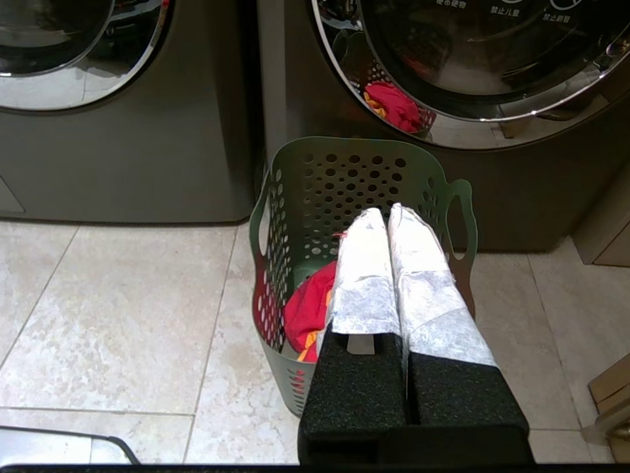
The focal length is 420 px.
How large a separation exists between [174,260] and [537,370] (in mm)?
797

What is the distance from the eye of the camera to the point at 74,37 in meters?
0.68

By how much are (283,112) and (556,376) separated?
735 mm

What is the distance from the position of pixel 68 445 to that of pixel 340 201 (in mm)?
563

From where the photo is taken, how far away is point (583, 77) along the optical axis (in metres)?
0.64

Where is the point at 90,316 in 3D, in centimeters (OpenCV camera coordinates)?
(-43.5, 15.6, 85.9)

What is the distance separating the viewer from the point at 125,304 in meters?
0.88

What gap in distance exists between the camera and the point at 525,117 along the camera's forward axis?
684 millimetres

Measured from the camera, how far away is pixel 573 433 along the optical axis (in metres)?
0.73

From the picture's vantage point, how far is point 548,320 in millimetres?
885

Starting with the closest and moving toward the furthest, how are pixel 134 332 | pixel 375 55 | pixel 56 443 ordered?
pixel 56 443
pixel 375 55
pixel 134 332

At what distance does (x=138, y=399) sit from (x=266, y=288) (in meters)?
0.36

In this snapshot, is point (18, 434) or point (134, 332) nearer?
point (18, 434)

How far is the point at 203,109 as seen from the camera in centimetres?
77.2

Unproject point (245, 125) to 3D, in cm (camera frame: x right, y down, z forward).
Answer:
(-13.1, -21.5, 82.9)

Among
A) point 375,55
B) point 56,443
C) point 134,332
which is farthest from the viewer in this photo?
point 134,332

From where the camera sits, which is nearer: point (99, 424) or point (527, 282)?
point (99, 424)

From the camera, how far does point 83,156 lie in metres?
0.84

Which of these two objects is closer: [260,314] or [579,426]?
[260,314]

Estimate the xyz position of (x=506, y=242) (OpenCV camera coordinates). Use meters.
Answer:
(0.457, 0.012, 0.962)

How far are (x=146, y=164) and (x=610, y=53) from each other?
837 mm

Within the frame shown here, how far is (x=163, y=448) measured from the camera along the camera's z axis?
706 millimetres

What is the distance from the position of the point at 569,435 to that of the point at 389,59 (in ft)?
2.41
